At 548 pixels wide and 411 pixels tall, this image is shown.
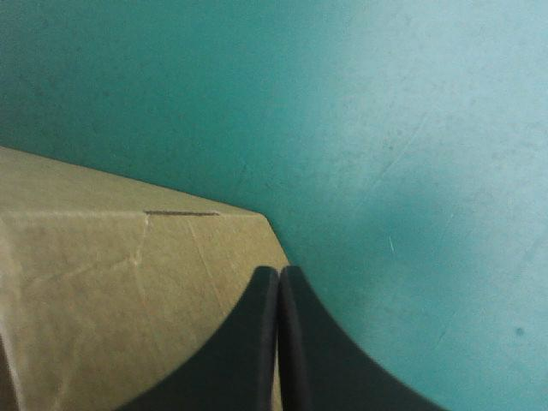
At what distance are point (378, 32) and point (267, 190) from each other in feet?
0.367

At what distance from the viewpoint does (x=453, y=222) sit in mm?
230

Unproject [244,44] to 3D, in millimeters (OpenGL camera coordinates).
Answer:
(-18, 88, -265)

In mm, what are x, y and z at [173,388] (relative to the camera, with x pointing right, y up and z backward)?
(-15, -30, -64)

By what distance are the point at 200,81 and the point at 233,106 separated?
28 mm

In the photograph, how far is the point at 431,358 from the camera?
236mm

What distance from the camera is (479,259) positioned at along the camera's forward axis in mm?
227

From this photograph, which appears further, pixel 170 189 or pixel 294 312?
pixel 170 189

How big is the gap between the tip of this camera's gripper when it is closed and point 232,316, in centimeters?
3.4

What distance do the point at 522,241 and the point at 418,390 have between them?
100mm

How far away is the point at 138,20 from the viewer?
287 millimetres

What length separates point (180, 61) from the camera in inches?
10.96

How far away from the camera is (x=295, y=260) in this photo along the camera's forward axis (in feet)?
0.846

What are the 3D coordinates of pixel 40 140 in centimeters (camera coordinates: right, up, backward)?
(-17.1, 3.3, -31.3)

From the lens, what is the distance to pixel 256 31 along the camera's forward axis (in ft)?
0.862

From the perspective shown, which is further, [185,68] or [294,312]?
[185,68]

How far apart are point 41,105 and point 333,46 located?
0.708ft

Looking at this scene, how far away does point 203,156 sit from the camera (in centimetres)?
27.5

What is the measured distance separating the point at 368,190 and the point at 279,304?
0.155 meters

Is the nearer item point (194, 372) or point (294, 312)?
point (194, 372)

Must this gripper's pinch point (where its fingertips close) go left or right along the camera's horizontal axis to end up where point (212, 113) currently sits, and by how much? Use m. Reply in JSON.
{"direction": "left", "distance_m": 0.040}

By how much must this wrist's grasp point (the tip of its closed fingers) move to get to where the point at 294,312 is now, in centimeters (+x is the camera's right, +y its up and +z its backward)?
(0.3, 0.5, 3.0)

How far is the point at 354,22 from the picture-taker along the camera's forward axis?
245 millimetres

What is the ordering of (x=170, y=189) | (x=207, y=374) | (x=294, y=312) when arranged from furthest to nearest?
1. (x=170, y=189)
2. (x=294, y=312)
3. (x=207, y=374)

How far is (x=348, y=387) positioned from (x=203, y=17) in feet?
0.841

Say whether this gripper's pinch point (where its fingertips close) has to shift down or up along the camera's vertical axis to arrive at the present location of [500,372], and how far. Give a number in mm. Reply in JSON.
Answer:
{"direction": "down", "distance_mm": 66}

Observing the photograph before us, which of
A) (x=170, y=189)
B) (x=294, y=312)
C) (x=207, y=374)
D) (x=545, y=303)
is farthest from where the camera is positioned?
(x=170, y=189)
